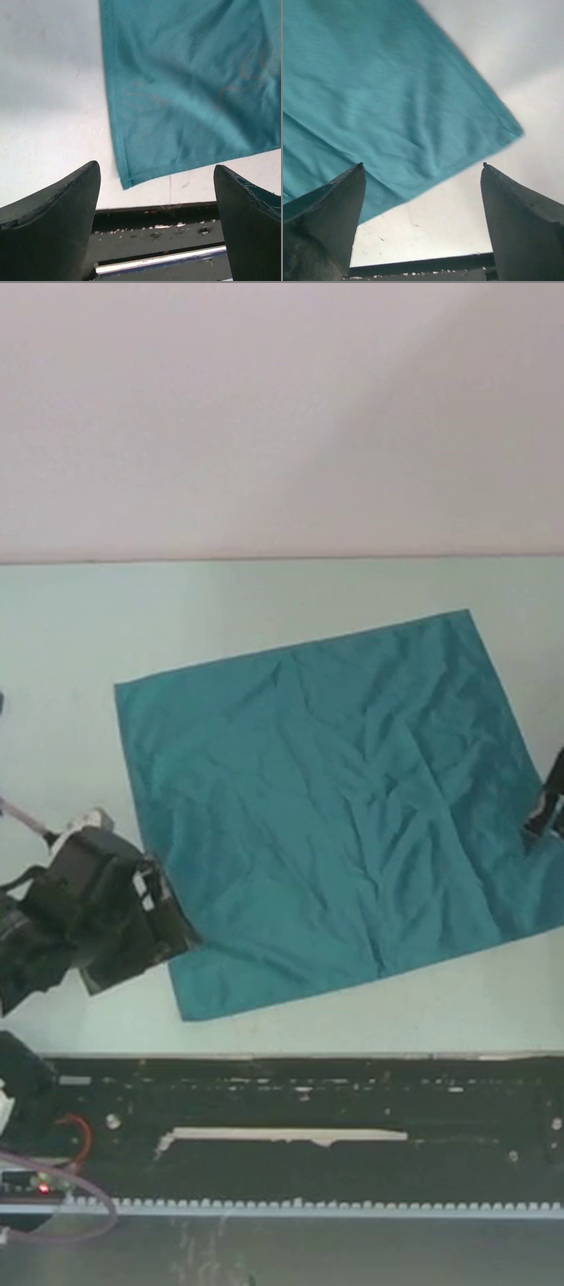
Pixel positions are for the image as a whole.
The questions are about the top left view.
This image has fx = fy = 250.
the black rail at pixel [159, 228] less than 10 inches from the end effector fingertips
Yes.
